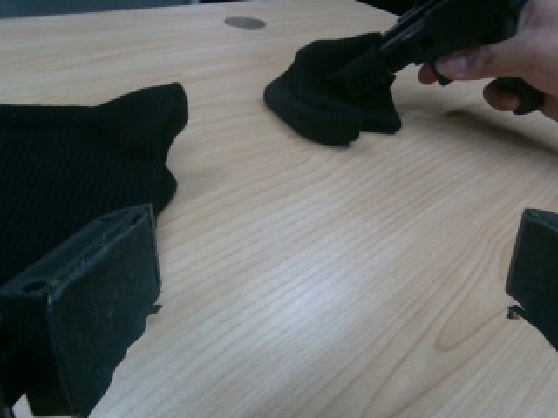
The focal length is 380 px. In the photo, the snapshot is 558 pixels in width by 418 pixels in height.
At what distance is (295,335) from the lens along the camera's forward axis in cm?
14.9

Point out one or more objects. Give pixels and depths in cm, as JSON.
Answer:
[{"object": "flat sock", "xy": [60, 183], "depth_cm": 17.4}]

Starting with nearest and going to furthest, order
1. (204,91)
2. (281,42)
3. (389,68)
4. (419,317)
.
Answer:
(419,317) → (389,68) → (204,91) → (281,42)

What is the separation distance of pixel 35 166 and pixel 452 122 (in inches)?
11.40

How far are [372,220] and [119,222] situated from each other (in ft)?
0.49

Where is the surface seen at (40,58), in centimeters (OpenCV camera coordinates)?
(-20.0, -12.7, 32.7)

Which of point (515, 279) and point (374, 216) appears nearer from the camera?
point (515, 279)

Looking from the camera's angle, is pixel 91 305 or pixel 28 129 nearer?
pixel 91 305

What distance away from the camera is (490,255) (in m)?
0.19

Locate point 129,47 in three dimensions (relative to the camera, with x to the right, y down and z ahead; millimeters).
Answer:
(-140, -152, 362)

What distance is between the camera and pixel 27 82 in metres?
0.29

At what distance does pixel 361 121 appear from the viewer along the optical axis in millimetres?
257

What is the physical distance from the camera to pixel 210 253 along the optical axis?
0.18 m

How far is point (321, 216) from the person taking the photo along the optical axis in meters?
0.20

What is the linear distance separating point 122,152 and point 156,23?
0.30 metres

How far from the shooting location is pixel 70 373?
0.205ft

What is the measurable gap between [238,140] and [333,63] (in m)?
0.09

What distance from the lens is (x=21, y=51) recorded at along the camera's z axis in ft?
1.09
